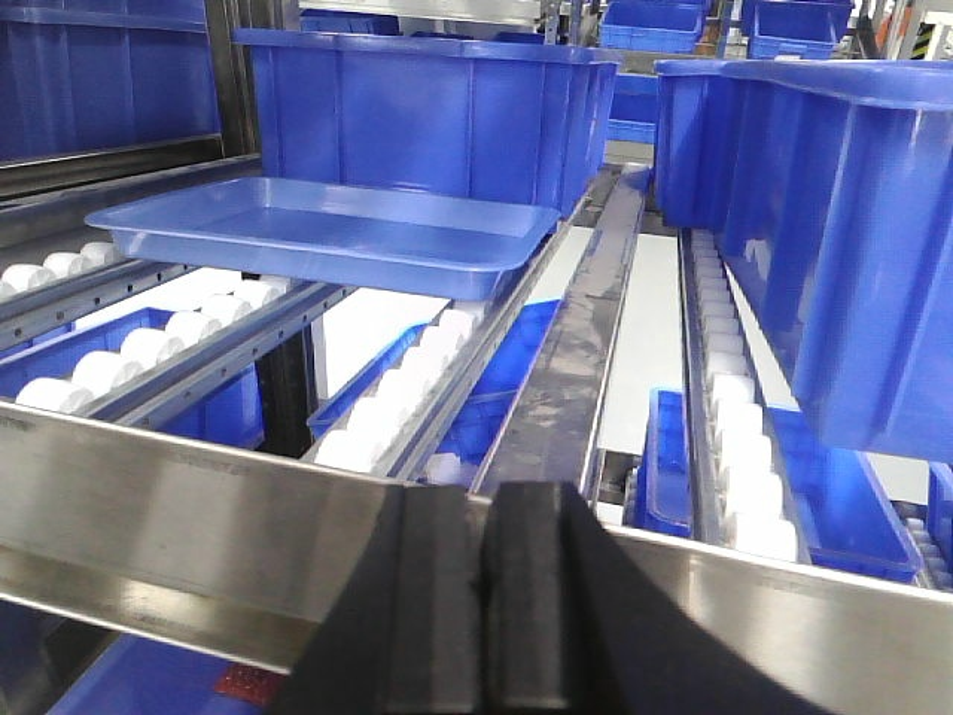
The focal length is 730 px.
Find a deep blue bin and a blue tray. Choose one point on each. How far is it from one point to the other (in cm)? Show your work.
Deep blue bin: at (432, 110), depth ~ 70.6 cm
Blue tray: at (322, 230), depth ~ 67.5 cm
Offset in the image plane ~ 15.5 cm
Depth offset = 70.6 - 67.5 = 3.1 cm
Straight-line distance = sqrt(offset in the image plane**2 + depth offset**2) = sqrt(15.5**2 + 3.1**2) = 15.8 cm
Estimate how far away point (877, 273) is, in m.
0.325
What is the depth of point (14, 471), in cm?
29.9
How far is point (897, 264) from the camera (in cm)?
32.2
